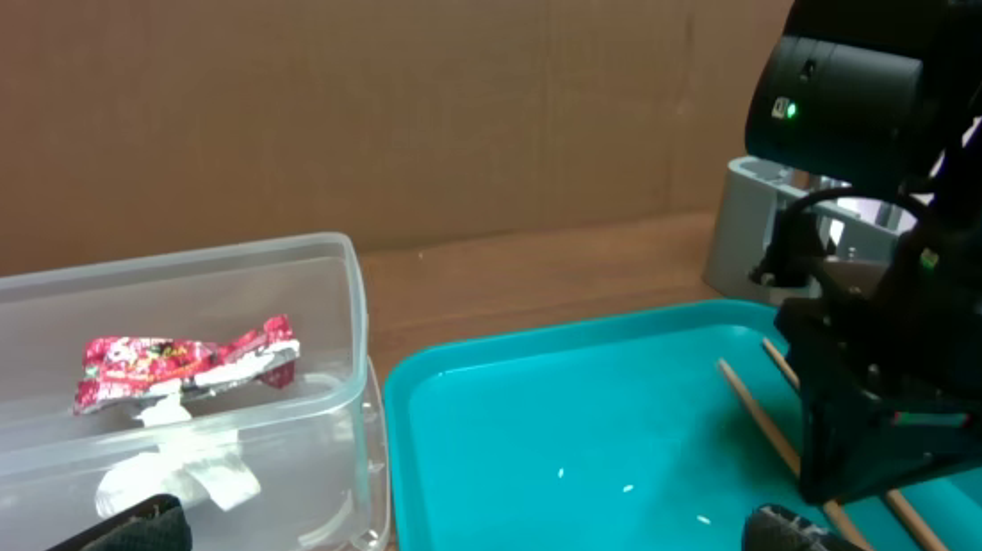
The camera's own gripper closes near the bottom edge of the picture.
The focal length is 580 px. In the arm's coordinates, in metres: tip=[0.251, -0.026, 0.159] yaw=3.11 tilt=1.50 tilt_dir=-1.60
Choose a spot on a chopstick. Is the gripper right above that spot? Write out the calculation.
Chopstick: at (900, 507)
Going straight down, the gripper lands: below the image
Gap right in the image ~ 0.207 m
Gap up in the image ~ 0.135 m
Image right, in the arm's axes = (cos(yaw), sin(yaw)) = (cos(3.11), sin(3.11)) = (-1.000, 0.032)
Image up, in the arm's axes = (-sin(yaw), cos(yaw)) = (-0.032, -1.000)
Move = gap right * image right + gap up * image up = 0.207 * (-1.000, 0.032) + 0.135 * (-0.032, -1.000) = (-0.211, -0.128) m
New position = tip + move = (0.251, -0.026) + (-0.211, -0.128) = (0.040, -0.154) m
Distance to move = sqrt((-0.211)**2 + (-0.128)**2) = 0.247 m
Lined up (within 0.02 m)? 0.247 >= 0.02, so no
